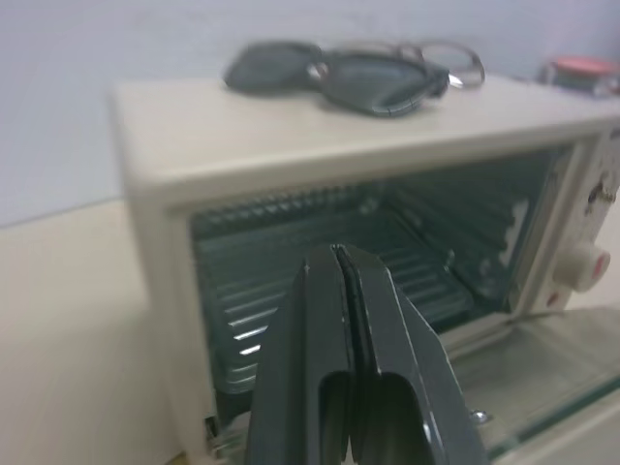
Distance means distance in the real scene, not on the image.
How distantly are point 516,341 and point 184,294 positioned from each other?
0.278m

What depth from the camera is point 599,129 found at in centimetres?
20.2

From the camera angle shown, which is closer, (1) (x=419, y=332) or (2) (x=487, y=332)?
(1) (x=419, y=332)

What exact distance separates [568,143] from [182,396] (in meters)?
0.255

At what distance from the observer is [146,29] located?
0.438m

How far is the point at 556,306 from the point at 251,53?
306 millimetres

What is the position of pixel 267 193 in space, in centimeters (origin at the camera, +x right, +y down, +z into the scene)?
(-1.7, -1.6, 15.1)

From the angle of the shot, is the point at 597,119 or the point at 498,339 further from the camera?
the point at 498,339

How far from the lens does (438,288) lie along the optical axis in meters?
0.334

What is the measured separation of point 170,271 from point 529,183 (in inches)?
9.35

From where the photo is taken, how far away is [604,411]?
261mm

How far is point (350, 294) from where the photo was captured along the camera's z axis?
7.3 cm

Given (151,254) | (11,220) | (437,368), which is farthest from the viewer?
(11,220)

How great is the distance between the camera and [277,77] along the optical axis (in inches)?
9.36

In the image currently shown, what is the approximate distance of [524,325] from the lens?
12.49 inches

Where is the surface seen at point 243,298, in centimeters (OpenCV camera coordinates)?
(-5.3, 5.2, 30.6)

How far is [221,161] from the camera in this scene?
5.55 inches

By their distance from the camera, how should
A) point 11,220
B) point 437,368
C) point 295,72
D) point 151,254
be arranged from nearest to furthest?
point 437,368
point 151,254
point 295,72
point 11,220

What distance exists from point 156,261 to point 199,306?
0.092 ft

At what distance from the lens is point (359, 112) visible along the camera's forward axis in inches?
7.81

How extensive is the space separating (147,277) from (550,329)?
0.329 metres

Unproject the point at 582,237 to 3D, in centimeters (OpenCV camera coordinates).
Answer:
(19.2, 0.3, 26.7)
